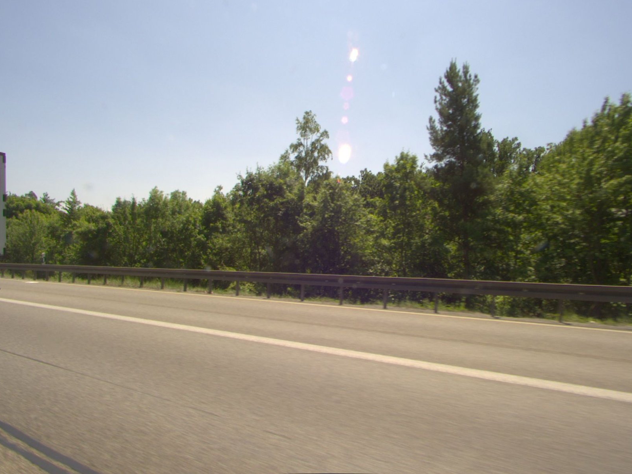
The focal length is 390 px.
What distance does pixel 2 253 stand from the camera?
33.3ft

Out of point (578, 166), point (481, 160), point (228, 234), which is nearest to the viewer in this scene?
point (578, 166)

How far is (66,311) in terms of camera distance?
363 inches

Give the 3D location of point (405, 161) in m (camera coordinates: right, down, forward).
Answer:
(4.06, -3.29, 17.49)

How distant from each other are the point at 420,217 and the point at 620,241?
9037 mm

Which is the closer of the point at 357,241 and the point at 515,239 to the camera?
the point at 515,239

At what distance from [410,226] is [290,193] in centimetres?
735

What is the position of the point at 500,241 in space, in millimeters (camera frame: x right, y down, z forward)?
(8394, 187, 17367)

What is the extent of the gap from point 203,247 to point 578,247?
78.3 ft

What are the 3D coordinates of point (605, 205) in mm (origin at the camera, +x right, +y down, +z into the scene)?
(9008, -946, 11803)

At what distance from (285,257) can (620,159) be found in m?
16.2

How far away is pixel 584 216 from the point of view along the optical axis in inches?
471

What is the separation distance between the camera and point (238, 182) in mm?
22334

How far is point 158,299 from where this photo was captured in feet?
37.4

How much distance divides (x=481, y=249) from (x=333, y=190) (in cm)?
761

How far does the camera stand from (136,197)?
2694cm

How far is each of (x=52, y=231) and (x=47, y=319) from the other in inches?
1659

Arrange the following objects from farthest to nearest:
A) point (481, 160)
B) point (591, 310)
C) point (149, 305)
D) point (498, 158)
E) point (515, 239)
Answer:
point (498, 158) > point (481, 160) > point (515, 239) > point (591, 310) > point (149, 305)

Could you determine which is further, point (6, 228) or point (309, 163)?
point (309, 163)

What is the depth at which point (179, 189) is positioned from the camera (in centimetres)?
2960

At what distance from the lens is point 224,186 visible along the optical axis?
3868 centimetres

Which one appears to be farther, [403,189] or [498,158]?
[498,158]

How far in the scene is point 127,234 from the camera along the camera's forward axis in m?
26.5
